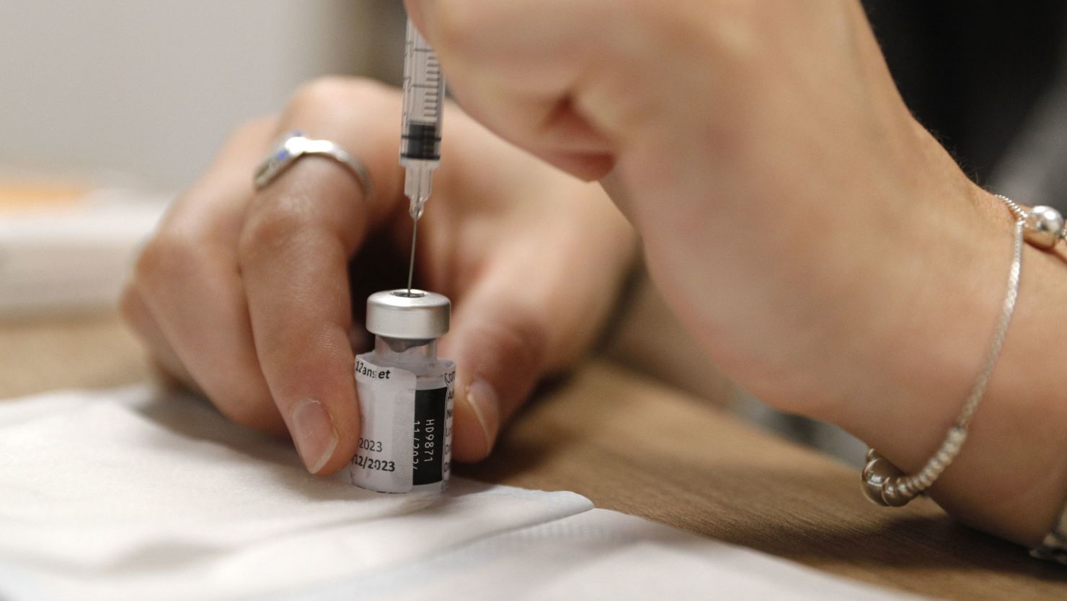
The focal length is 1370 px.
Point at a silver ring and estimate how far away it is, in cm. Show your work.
Pixel: (304, 148)
Endpoints: (264, 157), (365, 166)
Apparent size = sqrt((365 - 264)**2 + (166 - 157)**2) = 101 px
True size ~ 2.0 cm
Depth = focal length * true size / apparent size = 1370 * 2.0 / 101 = 27.1 cm
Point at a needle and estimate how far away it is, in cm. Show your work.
Pixel: (412, 254)
Endpoints: (409, 296), (416, 218)
Apparent size = sqrt((416 - 409)**2 + (296 - 218)**2) = 78 px
True size ~ 1.3 cm
Depth = focal length * true size / apparent size = 1370 * 1.3 / 78 = 22.8 cm
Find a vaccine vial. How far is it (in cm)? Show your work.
Pixel: (406, 396)
Endpoints: (401, 490), (408, 291)
Apparent size = sqrt((408 - 401)**2 + (490 - 291)**2) = 199 px
True size ~ 3.2 cm
Depth = focal length * true size / apparent size = 1370 * 3.2 / 199 = 22.0 cm
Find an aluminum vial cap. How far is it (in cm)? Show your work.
Pixel: (408, 314)
Endpoints: (367, 313), (449, 315)
Apparent size = sqrt((449 - 367)**2 + (315 - 313)**2) = 82 px
True size ~ 1.3 cm
Depth = focal length * true size / apparent size = 1370 * 1.3 / 82 = 21.7 cm
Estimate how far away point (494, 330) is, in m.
0.261
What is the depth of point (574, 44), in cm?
19.5
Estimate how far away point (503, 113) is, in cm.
20.3
